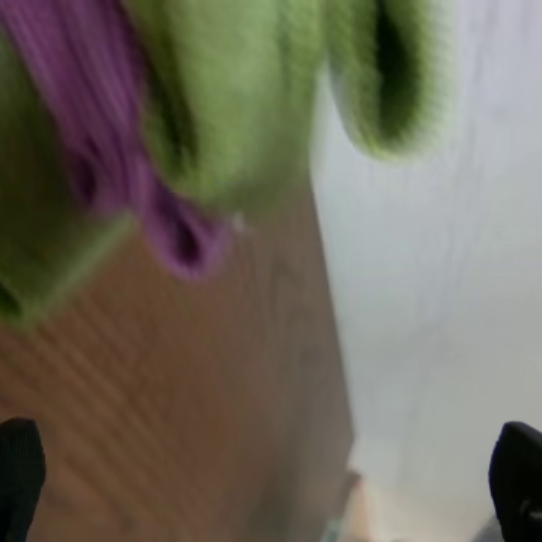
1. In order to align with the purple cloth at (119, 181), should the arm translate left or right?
Left.
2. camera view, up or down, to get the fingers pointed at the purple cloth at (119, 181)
Up.
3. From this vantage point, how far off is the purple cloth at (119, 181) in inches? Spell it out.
Four inches.
